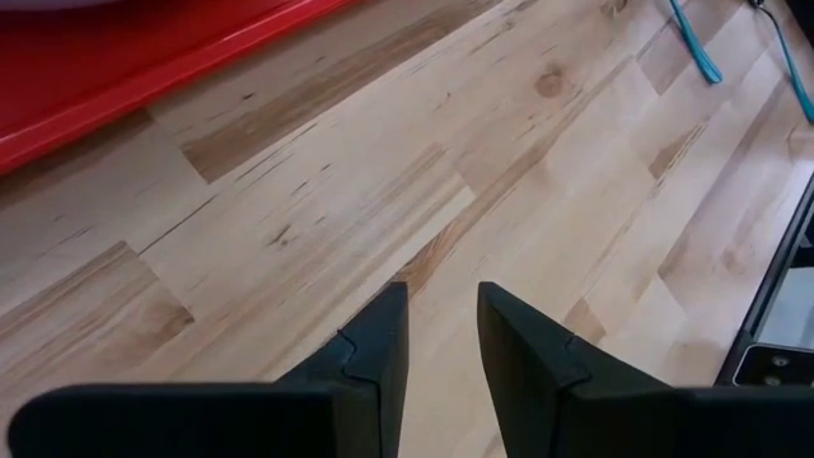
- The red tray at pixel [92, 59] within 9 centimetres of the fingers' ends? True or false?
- False.
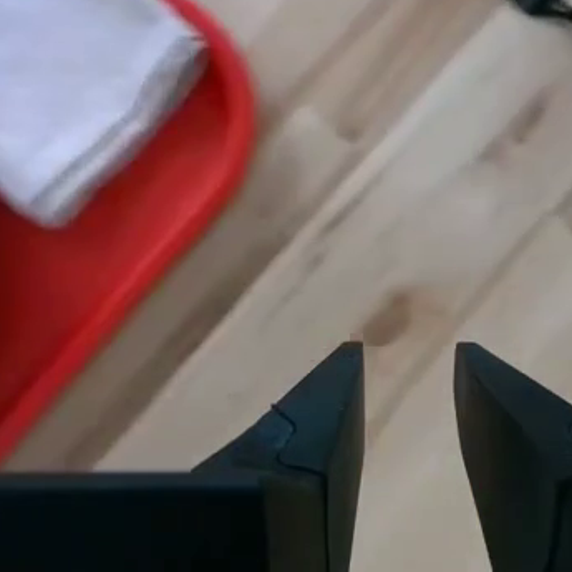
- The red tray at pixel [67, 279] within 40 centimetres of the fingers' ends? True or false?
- True.
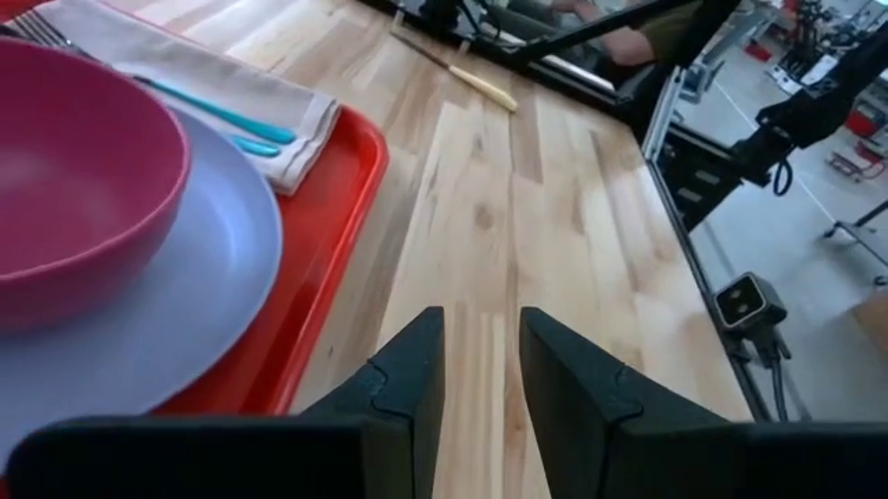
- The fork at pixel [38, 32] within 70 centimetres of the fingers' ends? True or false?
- True.
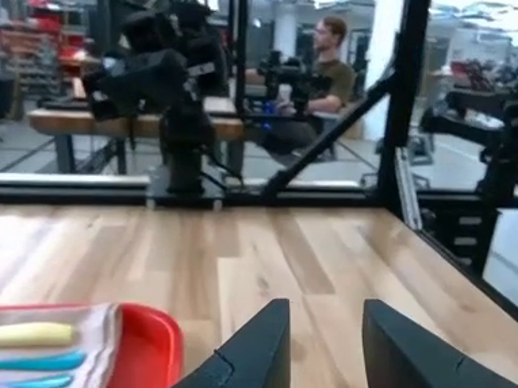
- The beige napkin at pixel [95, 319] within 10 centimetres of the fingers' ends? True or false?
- False.
